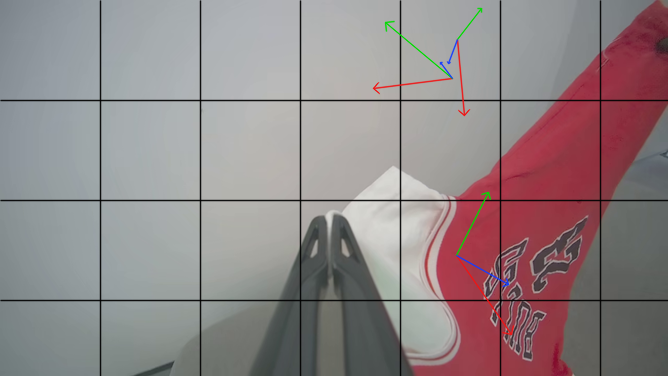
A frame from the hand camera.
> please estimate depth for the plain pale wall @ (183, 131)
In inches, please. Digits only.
16.3
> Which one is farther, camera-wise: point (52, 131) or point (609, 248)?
point (609, 248)
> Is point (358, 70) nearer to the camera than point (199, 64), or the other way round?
point (199, 64)
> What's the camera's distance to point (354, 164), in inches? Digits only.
21.7
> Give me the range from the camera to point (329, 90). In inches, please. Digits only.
17.2
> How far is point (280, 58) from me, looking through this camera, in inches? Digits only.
15.3
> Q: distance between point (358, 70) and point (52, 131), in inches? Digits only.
18.9
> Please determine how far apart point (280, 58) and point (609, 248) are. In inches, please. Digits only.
26.0
